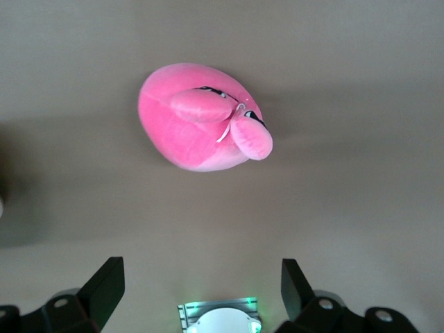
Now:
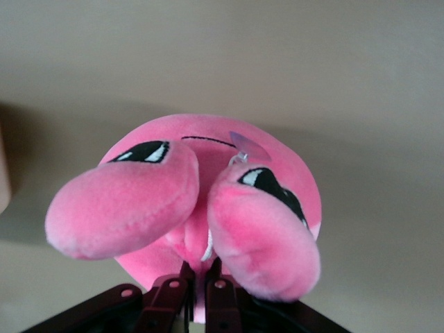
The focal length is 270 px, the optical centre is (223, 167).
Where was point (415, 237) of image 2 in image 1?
[342, 148]
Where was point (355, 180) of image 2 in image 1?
[277, 114]
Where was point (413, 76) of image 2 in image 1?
[292, 15]
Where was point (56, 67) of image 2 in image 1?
[4, 85]
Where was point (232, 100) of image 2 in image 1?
hidden
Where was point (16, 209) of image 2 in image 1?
[11, 216]
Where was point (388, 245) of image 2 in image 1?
[323, 161]
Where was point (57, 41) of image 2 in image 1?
out of view
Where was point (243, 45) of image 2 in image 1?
[149, 26]
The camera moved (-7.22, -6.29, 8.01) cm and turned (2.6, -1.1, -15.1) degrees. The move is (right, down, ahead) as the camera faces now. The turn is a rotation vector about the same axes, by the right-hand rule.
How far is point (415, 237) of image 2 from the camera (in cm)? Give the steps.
Match in image 1: (342, 148)
Lens distortion: small
Corrected for the turn = (342, 148) rotated by (-2.6, 1.1, 15.1) degrees = (347, 193)
Disparity in x = 347 - 415 = -68 px
Pixels from centre = 347 - 223 = 124 px
Depth = (focal length · move right - pixels from centre · move ahead) / disparity = (270 · (-7.22) - 124 · 8.01) / (-68) = (-1949.4 - 993.24) / (-68) = -2942.64 / (-68) = 43.3 cm
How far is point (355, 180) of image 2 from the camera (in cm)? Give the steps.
Match in image 1: (277, 114)
Lens distortion: small
Corrected for the turn = (277, 114) rotated by (-2.6, 1.1, 15.1) degrees = (292, 143)
Disparity in x = 292 - 355 = -63 px
Pixels from centre = 292 - 223 = 69 px
Depth = (focal length · move right - pixels from centre · move ahead) / disparity = (270 · (-7.22) - 69 · 8.01) / (-63) = (-1949.4 - 552.69) / (-63) = -2502.09 / (-63) = 39.7 cm
